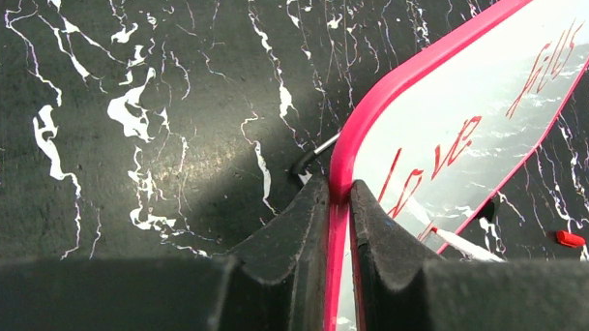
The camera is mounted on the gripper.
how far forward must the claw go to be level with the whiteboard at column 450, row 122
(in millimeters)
41 mm
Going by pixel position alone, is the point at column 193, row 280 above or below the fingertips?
below
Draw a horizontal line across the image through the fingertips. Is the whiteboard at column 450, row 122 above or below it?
above
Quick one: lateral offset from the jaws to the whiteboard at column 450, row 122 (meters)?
0.05 m to the right
